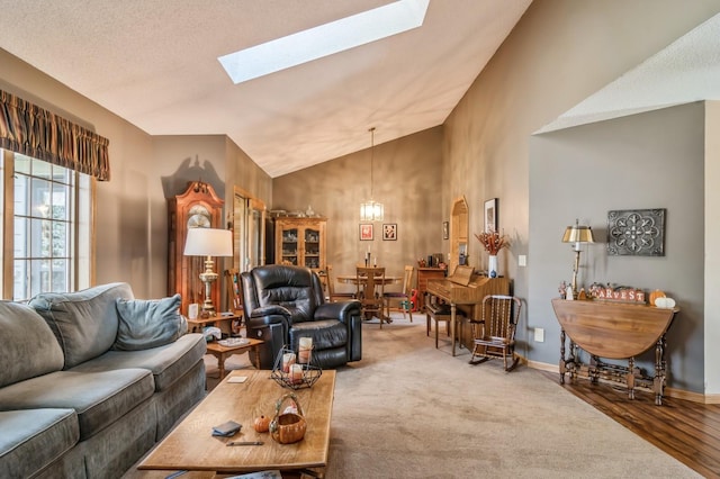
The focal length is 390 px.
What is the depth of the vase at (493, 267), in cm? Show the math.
Edges: (493, 254), (493, 278)
Physical span ~ 27.6 cm
Span in pixels = 278 - 254 = 24 px
Depth = focal length * physical span / span in pixels = 390 * 27.6 / 24 = 448.5 cm
